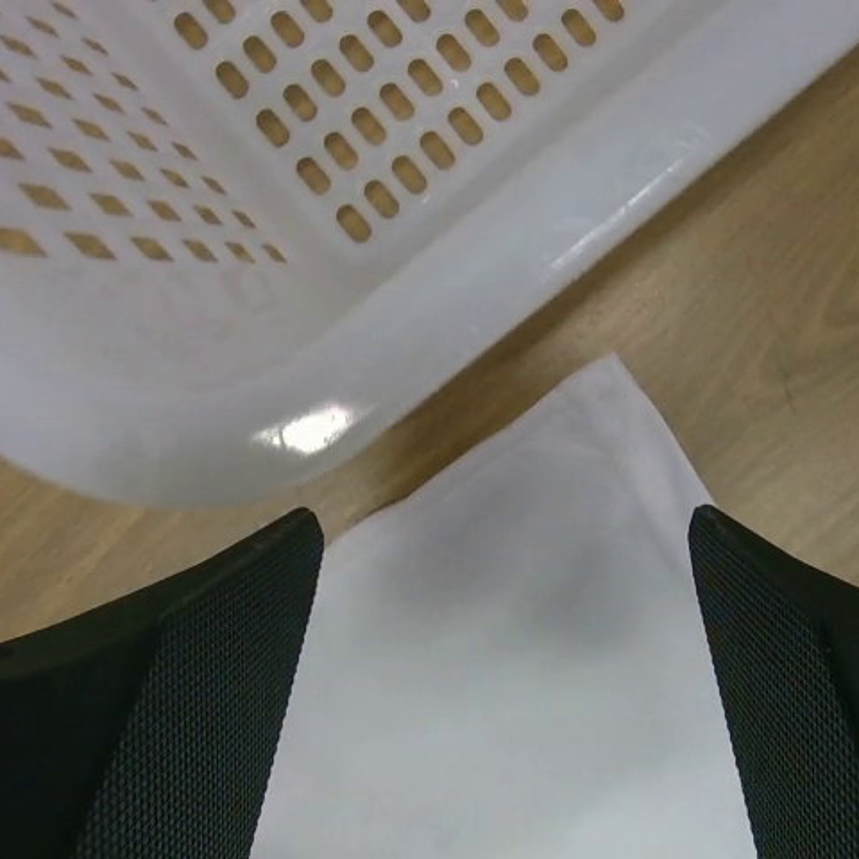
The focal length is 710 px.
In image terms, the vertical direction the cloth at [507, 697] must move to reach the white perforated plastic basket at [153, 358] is up.
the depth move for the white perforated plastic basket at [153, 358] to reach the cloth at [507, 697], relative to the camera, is farther
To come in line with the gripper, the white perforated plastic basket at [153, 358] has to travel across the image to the right.
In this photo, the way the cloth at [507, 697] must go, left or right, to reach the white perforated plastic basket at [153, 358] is left.
